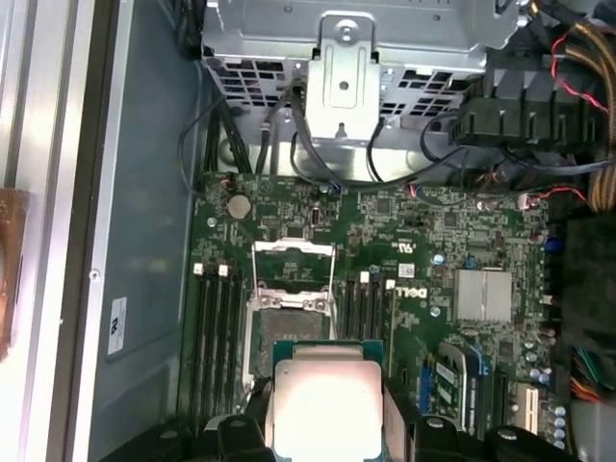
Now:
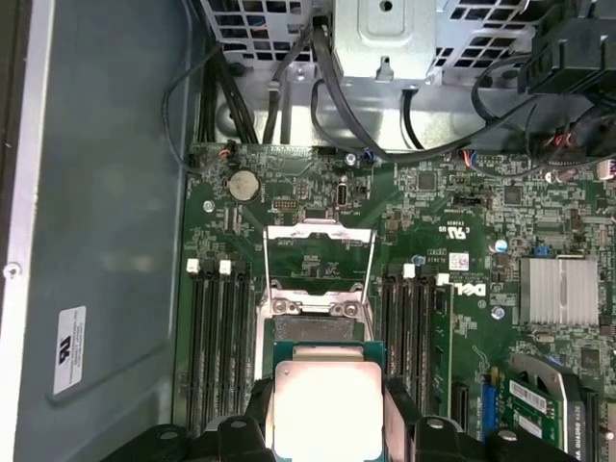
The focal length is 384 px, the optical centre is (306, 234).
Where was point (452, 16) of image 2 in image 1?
[399, 86]
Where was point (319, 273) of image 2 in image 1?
[296, 277]
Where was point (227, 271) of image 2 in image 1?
[225, 274]
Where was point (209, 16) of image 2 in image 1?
[215, 79]
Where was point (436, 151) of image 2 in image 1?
[391, 183]
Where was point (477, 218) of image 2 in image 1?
[422, 237]
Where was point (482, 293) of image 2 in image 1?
[424, 295]
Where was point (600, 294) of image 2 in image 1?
[515, 298]
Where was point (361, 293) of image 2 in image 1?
[327, 293]
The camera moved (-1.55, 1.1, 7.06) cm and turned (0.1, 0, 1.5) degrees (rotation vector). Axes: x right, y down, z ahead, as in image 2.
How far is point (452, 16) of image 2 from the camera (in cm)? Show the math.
Same point in image 1: (399, 86)
Lens distortion: small
Without the rotation = (399, 86) rotated by (-0.1, 0, -1.5) degrees = (395, 84)
Shift in y = 84 - 16 = 68 px
Pixels from centre = 84 - 234 = -150 px
Depth = (focal length × move down - pixels from centre × move ahead) / shift = (384 × 1.1 - (-150) × 7.06) / 68 = (422.4 - (-1059)) / 68 = 1481.4 / 68 = 21.8 cm
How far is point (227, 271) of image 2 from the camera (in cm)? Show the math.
Same point in image 1: (225, 274)
Lens distortion: small
Without the rotation = (225, 274) rotated by (-0.1, 0, -1.5) degrees = (226, 277)
Shift in y = 277 - 271 = 6 px, too small to triangulate
Depth ≈ 23.7 cm
